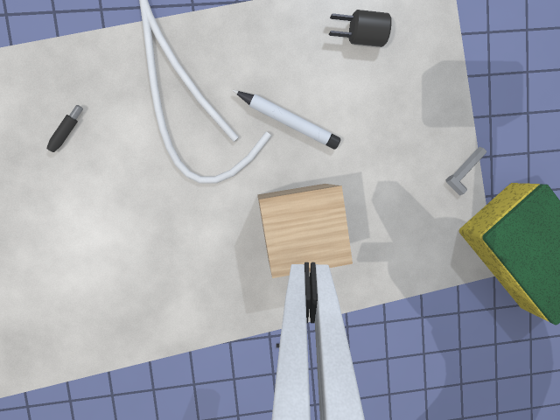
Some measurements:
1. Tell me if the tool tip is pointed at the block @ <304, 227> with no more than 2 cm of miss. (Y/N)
N.
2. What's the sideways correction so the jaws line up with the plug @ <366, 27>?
0.050 m right.
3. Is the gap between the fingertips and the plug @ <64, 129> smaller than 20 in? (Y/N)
Y.
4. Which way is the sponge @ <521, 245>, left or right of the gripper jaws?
Right.
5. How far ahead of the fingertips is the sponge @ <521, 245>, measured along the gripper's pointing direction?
0.103 m.
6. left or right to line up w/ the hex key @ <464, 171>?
Right.
